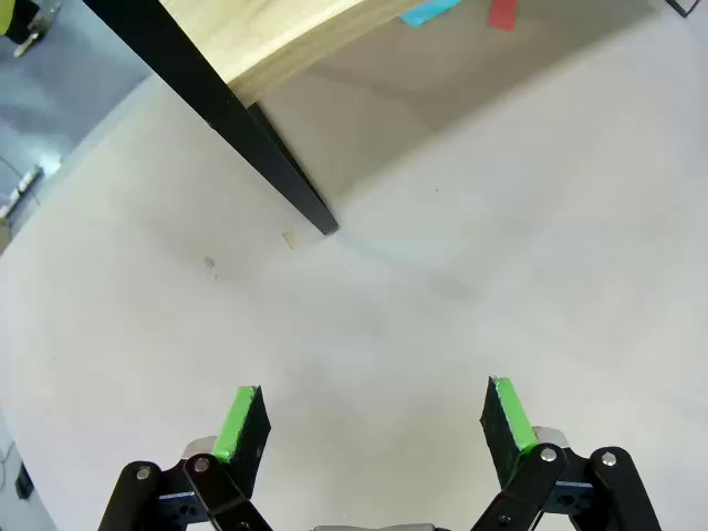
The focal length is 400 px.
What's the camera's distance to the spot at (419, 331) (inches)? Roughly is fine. 9 in
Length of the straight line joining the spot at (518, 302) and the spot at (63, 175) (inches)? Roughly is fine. 72 in
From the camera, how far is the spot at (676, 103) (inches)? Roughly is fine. 9 in
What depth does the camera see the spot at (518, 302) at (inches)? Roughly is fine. 9 in
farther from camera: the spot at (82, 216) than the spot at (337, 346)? yes
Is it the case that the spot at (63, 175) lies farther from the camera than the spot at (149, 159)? yes
